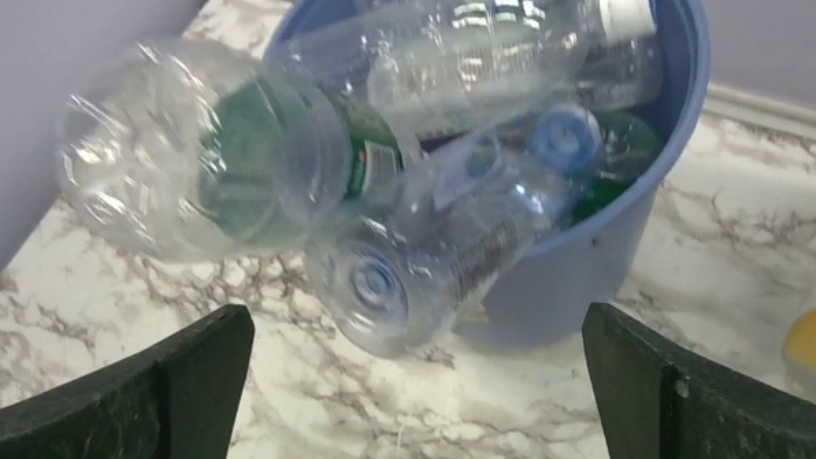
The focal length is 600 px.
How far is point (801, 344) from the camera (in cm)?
36.6
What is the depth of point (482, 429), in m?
0.505
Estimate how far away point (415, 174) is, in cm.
23.0
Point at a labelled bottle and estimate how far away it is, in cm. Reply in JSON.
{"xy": [217, 155], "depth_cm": 15.0}
